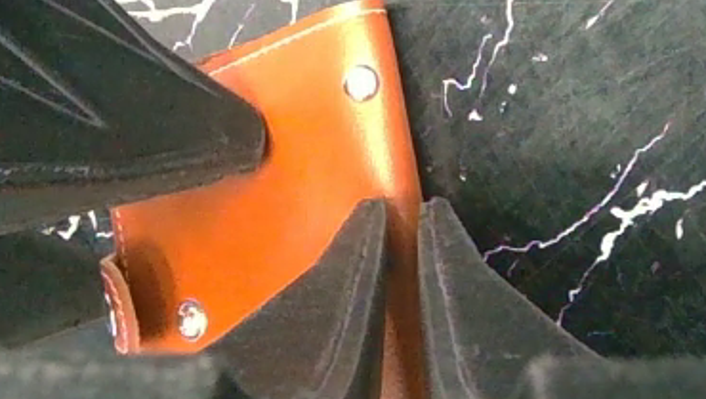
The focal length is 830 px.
From where the picture was taken, the surface at (277, 39) is about 16cm away.
The nearer to the camera, of the surface at (508, 105) and the surface at (33, 203), is the surface at (33, 203).
Between the surface at (10, 277) and the surface at (340, 6), the greater distance from the camera belongs to the surface at (10, 277).
The camera is separated from the surface at (130, 151) by 14cm.
The depth at the surface at (16, 210) is 12cm.
